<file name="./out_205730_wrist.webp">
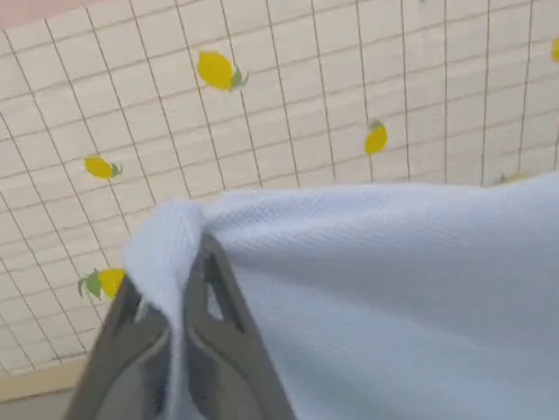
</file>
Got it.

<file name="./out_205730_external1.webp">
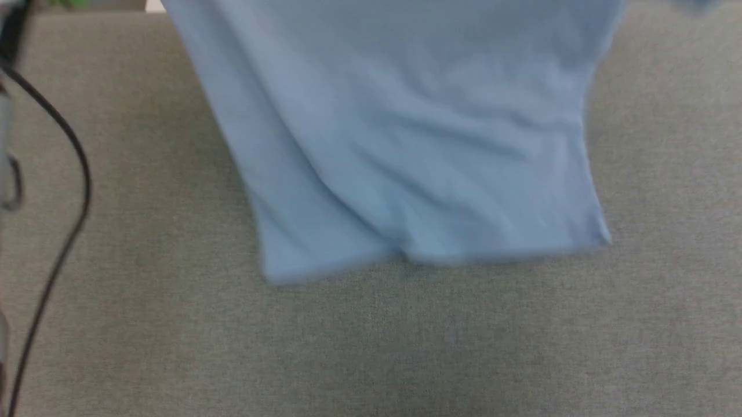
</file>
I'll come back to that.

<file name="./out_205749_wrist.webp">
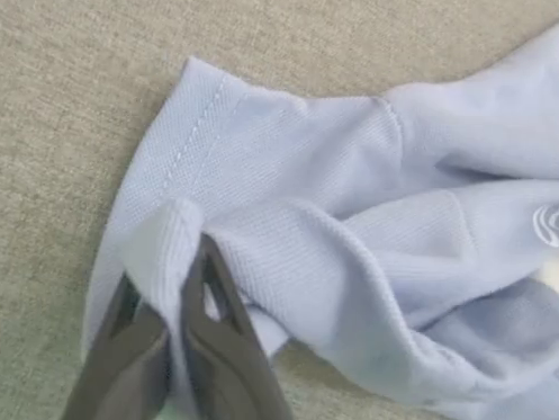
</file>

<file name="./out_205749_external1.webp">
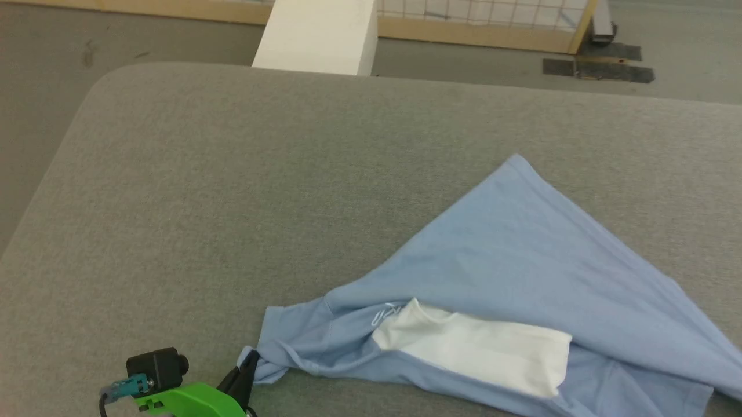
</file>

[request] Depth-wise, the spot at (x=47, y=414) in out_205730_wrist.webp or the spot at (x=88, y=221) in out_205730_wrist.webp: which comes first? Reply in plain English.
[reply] That would be the spot at (x=88, y=221) in out_205730_wrist.webp.
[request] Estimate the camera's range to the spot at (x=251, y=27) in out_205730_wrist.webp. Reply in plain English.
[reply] Maybe 25.3 in.
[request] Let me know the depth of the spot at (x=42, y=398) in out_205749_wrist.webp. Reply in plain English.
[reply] That's 4.7 in.
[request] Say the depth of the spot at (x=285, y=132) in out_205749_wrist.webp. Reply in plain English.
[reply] 6.5 in from the camera.
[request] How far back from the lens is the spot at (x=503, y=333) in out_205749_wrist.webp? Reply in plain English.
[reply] About 6.9 in from the camera.
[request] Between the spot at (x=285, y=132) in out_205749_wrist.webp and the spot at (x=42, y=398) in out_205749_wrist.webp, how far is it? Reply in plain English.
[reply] 3.9 in
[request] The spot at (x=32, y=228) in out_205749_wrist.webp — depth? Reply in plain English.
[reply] I'd estimate 4.9 in.
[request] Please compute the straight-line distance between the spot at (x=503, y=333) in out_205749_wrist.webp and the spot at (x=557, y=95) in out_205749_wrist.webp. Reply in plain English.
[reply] It comes to 5.0 in.
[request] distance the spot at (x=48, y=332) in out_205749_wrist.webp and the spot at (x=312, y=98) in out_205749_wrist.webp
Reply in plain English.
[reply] Roughly 4.2 in in a straight line.
